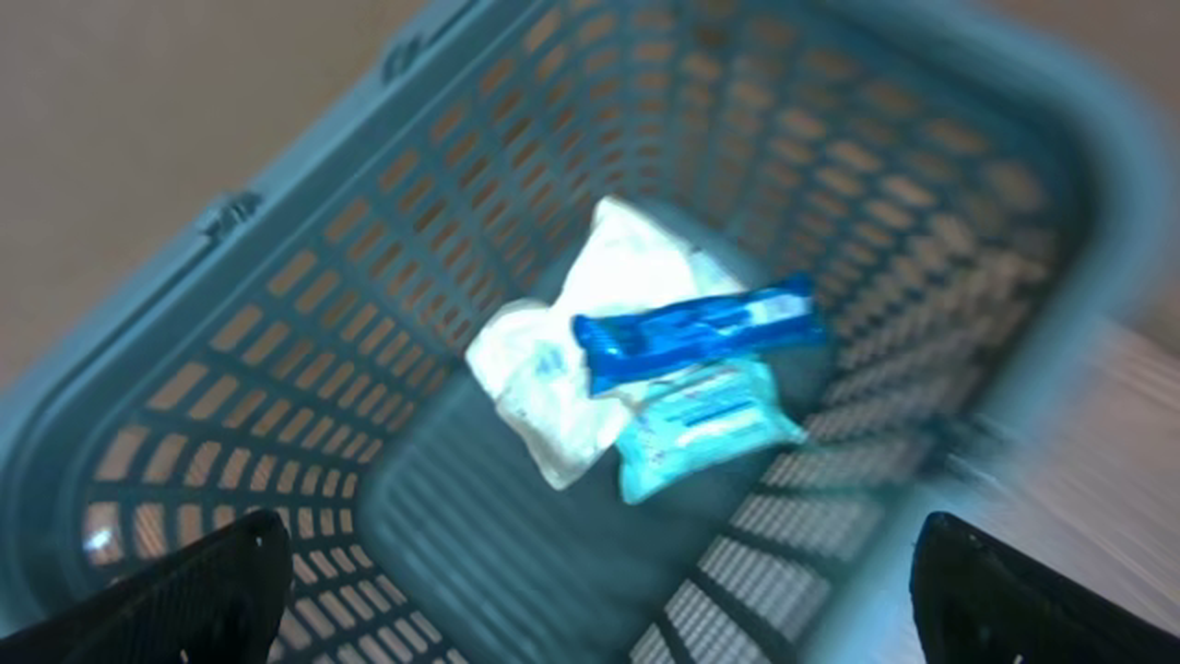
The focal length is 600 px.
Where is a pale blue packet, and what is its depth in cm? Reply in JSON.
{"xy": [710, 417], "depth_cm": 42.1}
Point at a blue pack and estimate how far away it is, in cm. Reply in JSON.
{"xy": [646, 343], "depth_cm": 40.5}
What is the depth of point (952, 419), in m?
0.22
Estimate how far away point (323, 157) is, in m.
0.26
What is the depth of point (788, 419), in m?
0.43
